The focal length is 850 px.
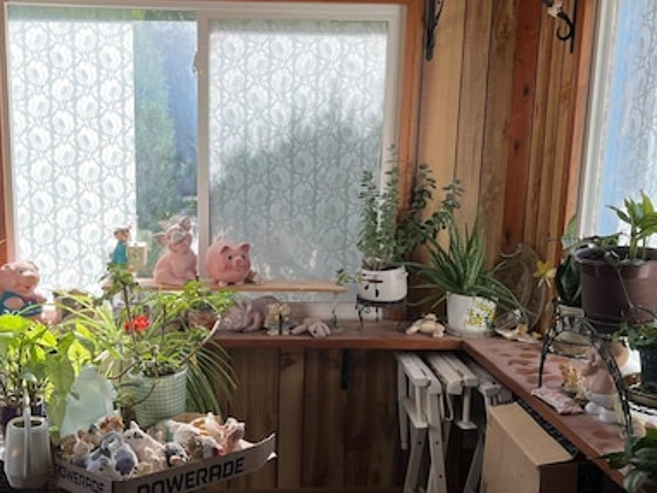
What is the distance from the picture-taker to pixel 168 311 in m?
2.38

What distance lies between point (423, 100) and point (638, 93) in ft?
2.56

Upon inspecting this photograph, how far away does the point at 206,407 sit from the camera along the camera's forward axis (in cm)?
287

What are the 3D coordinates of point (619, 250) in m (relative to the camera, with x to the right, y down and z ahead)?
(0.74, 0.01, 2.26)

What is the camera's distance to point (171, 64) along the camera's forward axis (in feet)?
9.95

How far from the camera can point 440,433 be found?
2.87 meters

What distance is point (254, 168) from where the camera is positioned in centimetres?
311

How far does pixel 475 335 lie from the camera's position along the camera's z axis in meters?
3.07

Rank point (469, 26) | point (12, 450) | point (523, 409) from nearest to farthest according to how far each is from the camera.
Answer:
point (12, 450) → point (523, 409) → point (469, 26)

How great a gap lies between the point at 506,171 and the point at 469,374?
832 mm

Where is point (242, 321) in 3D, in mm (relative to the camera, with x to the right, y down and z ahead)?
(-309, 268, 3018)

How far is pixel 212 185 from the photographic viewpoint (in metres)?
3.10

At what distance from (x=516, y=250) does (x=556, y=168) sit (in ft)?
1.16

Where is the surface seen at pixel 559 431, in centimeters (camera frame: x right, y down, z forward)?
(62, 50, 235)

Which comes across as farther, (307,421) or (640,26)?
(307,421)

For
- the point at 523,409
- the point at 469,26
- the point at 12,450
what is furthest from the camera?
the point at 469,26

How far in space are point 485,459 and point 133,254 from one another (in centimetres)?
136

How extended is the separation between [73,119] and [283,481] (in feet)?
5.23

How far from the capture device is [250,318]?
304 cm

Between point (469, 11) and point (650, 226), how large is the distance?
130cm

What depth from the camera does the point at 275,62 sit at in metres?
3.09

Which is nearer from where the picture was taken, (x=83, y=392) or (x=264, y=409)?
(x=83, y=392)
